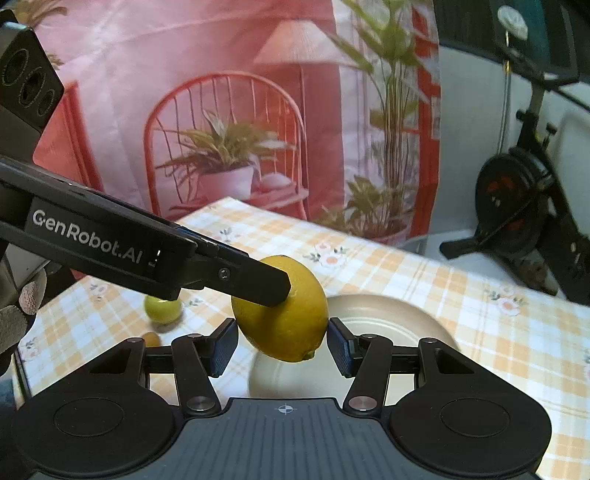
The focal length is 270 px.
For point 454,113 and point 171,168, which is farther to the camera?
point 454,113

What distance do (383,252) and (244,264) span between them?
34.4cm

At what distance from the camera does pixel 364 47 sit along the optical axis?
562mm

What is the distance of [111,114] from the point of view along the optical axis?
0.49 m

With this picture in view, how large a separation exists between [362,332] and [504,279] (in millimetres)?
1172

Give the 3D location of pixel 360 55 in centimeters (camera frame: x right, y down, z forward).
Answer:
(21.4, -54.9, 57.4)

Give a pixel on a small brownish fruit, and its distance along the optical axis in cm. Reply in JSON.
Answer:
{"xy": [151, 338], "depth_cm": 27.5}

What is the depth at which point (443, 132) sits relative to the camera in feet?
3.35

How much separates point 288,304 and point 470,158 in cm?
145.0

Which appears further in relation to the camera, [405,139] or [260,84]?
[405,139]

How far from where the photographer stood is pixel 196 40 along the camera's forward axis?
46.1 centimetres

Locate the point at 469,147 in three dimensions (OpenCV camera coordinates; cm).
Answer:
(94.5, -56.1, 106.3)

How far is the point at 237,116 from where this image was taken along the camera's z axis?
0.59 metres

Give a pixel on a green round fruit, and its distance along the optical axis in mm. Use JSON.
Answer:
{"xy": [163, 309], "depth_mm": 301}

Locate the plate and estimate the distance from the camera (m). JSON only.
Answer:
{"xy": [398, 325], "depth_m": 0.268}

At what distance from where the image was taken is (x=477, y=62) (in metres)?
0.82

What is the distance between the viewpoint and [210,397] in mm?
61

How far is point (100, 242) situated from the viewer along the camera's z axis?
0.06 m

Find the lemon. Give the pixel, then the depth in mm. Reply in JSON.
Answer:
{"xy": [288, 318], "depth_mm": 143}

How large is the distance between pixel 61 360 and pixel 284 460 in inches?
15.31

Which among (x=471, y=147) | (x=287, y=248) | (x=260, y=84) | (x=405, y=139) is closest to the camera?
(x=287, y=248)
